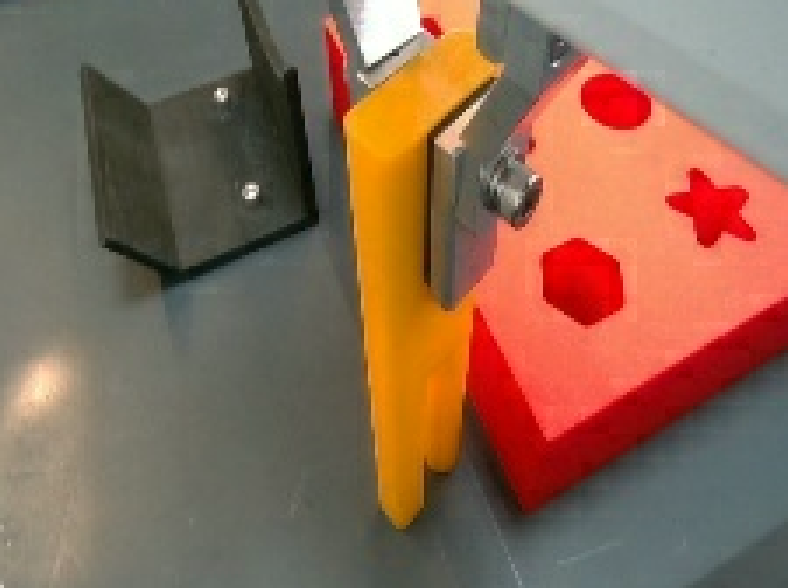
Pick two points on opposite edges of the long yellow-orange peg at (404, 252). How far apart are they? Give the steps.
True span ~ 13.7 cm
Edges: (384, 508), (421, 58)
Span in the image = sqrt((421 - 384)**2 + (508 - 58)**2) = 452 px
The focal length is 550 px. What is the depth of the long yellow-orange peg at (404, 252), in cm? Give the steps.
Depth = focal length * true span / span in the image = 550 * 13.7 / 452 = 16.7 cm
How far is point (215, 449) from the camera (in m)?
0.248
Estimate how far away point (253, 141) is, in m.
0.332
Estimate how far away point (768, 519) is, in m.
0.227
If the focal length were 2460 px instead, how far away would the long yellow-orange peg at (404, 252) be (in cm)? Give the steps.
Depth = focal length * true span / span in the image = 2460 * 13.7 / 452 = 74.6 cm
